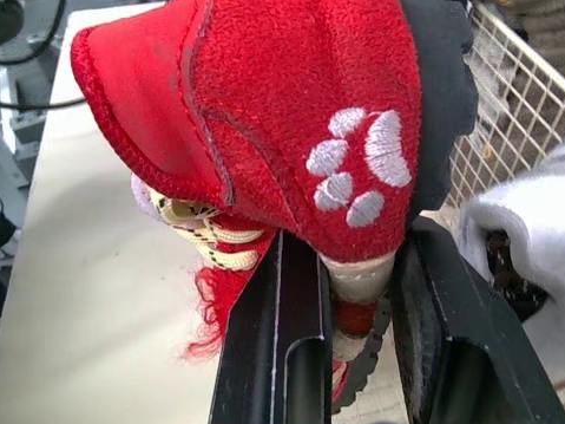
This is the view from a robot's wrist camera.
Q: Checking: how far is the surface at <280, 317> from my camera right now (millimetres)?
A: 61 mm
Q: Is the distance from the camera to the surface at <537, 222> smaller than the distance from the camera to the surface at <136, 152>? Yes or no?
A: no
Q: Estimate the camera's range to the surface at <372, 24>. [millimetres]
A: 62 mm
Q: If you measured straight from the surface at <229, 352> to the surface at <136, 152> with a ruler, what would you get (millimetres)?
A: 35 mm
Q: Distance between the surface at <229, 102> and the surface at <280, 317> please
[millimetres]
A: 29 mm
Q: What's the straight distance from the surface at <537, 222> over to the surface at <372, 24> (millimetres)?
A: 86 mm
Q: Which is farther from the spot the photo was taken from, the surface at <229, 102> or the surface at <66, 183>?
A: the surface at <66, 183>
